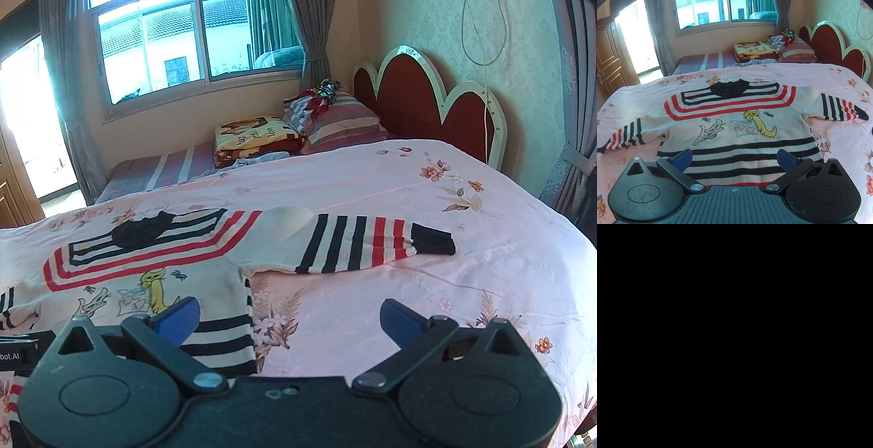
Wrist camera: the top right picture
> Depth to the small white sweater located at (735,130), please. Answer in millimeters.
350 millimeters
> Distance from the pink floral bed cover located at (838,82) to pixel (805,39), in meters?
1.538 meters
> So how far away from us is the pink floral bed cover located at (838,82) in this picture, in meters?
0.502 meters
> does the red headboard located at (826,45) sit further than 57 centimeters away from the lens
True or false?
true
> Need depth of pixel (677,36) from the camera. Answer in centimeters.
154.8 centimeters
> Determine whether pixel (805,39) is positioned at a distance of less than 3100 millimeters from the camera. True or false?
true
